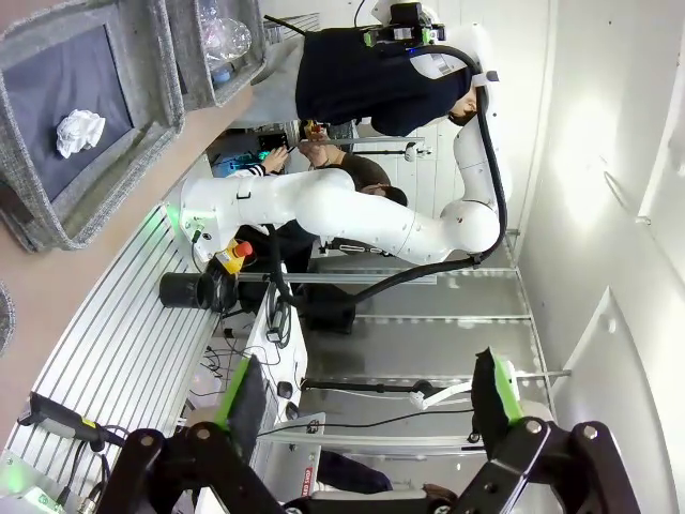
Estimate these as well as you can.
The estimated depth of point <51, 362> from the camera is 46.2 cm.
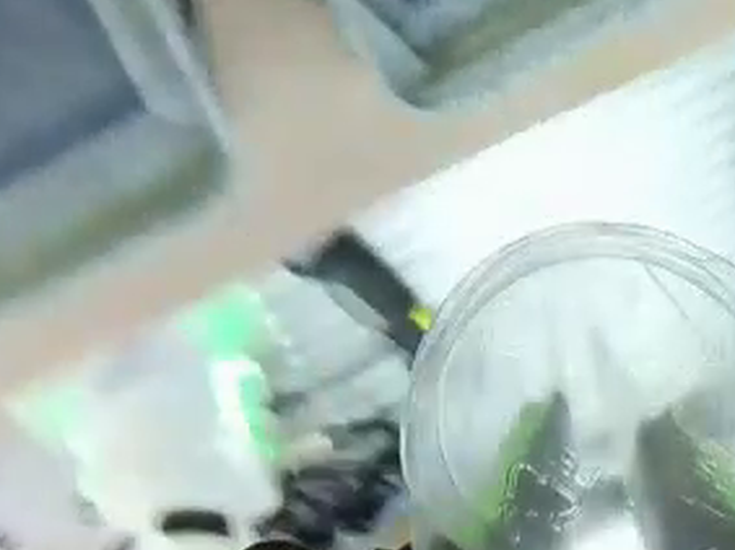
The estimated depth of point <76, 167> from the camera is 52.1 cm.
